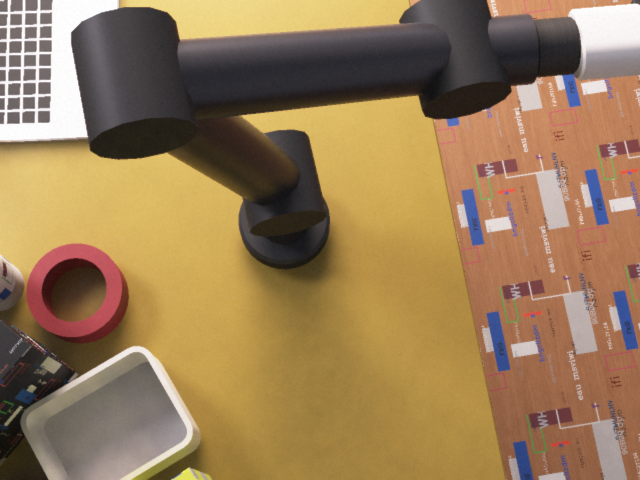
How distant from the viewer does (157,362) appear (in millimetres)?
1277

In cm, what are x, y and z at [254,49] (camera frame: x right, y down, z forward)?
(-5.2, -15.2, 89.5)

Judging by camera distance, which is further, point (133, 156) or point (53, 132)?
point (53, 132)

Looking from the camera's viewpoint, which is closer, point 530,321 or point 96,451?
point 96,451

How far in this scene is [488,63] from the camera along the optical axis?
39.06 inches

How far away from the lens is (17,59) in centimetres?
141.8

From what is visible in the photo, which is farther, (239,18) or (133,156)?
(239,18)

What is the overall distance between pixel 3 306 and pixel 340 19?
0.553 m

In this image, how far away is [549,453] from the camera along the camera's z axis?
2026mm

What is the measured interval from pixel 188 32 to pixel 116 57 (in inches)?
24.50

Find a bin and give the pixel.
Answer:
(112, 422)

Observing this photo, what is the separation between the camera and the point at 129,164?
4.586ft

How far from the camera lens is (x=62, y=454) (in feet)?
4.296

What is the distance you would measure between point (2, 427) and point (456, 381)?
0.520 m

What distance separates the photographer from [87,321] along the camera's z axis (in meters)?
1.302

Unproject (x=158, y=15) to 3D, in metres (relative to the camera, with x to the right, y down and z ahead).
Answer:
(-0.123, -0.171, 0.856)

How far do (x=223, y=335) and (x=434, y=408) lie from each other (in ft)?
0.870

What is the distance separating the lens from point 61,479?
49.39 inches
